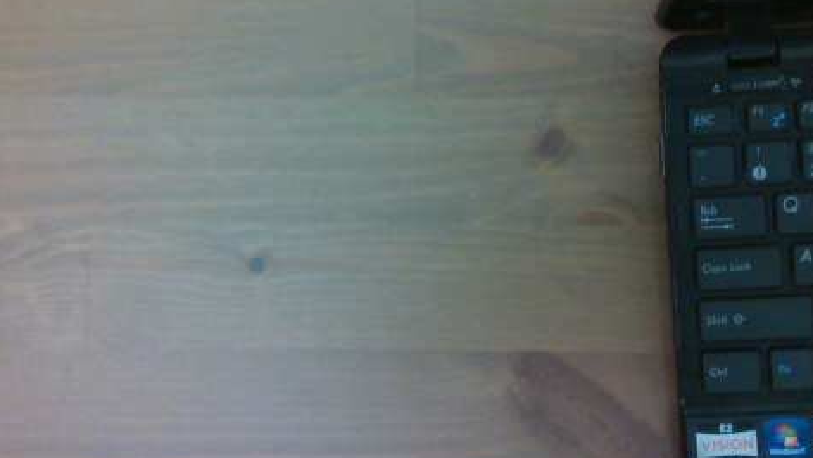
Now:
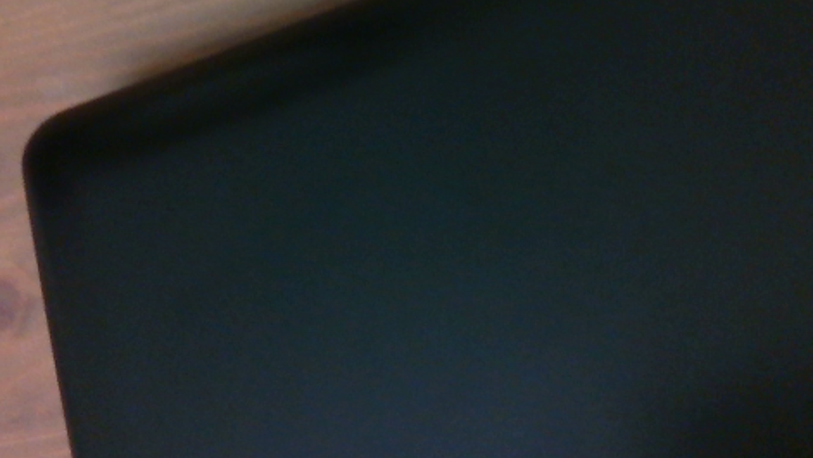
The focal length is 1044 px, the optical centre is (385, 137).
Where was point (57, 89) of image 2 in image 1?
[637, 25]
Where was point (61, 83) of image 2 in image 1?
[640, 22]
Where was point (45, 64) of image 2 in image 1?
[635, 9]
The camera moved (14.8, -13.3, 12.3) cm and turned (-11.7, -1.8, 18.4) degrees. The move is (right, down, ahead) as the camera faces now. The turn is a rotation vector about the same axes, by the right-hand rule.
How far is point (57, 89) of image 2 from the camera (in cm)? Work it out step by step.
In image 1: (637, 25)
Lens distortion: small
Corrected for the turn = (637, 25) rotated by (11.7, 1.8, -18.4) degrees = (599, -282)
Shift in x = 599 - 57 = 542 px
Pixels from centre = 599 - 385 = 214 px
Depth = (focal length * move right - pixels from centre * move ahead) / shift = (1044 * 14.8 - 214 * 12.3) / 542 = (15451.2 - 2632.2) / 542 = 12819 / 542 = 23.7 cm
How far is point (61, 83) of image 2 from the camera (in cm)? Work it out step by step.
In image 1: (640, 22)
Lens distortion: small
Corrected for the turn = (640, 22) rotated by (11.7, 1.8, -18.4) degrees = (601, -287)
Shift in x = 601 - 61 = 540 px
Pixels from centre = 601 - 385 = 216 px
Depth = (focal length * move right - pixels from centre * move ahead) / shift = (1044 * 14.8 - 216 * 12.3) / 540 = (15451.2 - 2656.8) / 540 = 12794.4 / 540 = 23.7 cm
